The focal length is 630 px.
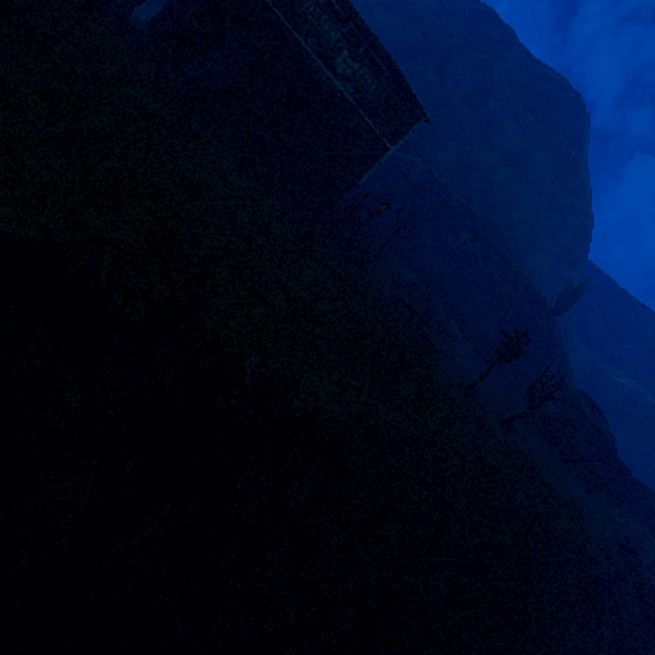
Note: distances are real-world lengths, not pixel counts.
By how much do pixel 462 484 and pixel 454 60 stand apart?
53.2m

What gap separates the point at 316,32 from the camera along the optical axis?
25396 millimetres

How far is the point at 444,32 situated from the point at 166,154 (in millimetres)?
55429

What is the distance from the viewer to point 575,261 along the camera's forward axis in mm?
68299

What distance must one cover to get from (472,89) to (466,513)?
51240 millimetres

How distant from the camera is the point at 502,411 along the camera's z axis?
31616 millimetres

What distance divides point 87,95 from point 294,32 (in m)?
11.9

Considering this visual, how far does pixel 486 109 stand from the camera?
5958 cm

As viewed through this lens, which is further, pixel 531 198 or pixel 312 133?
pixel 531 198

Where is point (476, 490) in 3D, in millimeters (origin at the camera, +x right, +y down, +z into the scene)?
(4525, 4829, 18871)

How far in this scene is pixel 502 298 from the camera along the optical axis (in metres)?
43.3

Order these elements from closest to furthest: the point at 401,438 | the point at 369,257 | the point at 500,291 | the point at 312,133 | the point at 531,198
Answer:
the point at 401,438
the point at 312,133
the point at 369,257
the point at 500,291
the point at 531,198

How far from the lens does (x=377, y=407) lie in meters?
17.1

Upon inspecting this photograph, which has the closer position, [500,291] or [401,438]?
[401,438]

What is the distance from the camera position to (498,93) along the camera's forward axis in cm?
6082

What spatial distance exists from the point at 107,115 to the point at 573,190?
2327 inches

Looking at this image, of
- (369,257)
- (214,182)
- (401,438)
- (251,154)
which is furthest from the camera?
(369,257)

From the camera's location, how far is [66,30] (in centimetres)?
1728

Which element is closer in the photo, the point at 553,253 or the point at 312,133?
the point at 312,133

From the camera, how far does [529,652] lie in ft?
59.6

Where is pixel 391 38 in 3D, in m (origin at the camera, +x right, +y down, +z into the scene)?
(6.56, -29.01, 61.26)

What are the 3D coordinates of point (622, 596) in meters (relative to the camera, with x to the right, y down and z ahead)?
(13.35, 12.06, 28.04)

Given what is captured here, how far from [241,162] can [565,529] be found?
1750 centimetres
